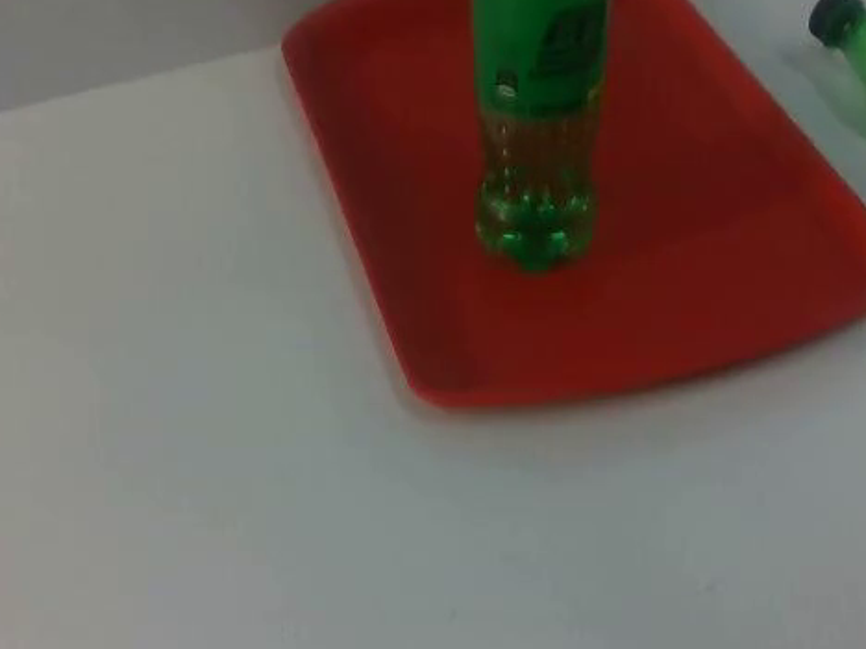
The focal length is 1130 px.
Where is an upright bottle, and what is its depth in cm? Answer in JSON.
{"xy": [537, 141], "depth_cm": 52.9}
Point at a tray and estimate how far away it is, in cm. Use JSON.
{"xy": [704, 252], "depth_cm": 58.9}
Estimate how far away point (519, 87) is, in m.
0.500
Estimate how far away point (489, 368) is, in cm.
54.3
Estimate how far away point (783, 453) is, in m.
0.507
